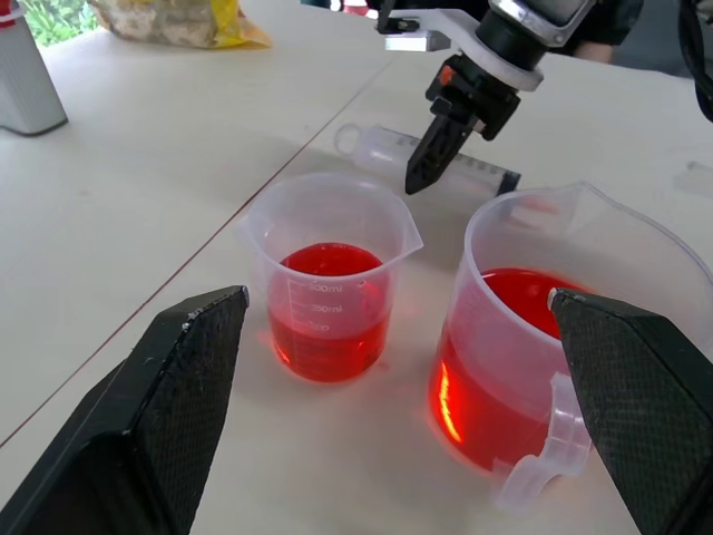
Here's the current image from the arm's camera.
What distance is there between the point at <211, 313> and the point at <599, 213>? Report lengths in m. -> 0.179 m
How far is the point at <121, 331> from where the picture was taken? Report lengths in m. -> 0.253 m
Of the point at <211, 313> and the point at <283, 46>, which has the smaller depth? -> the point at <211, 313>
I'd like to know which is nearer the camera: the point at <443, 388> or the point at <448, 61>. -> the point at <443, 388>
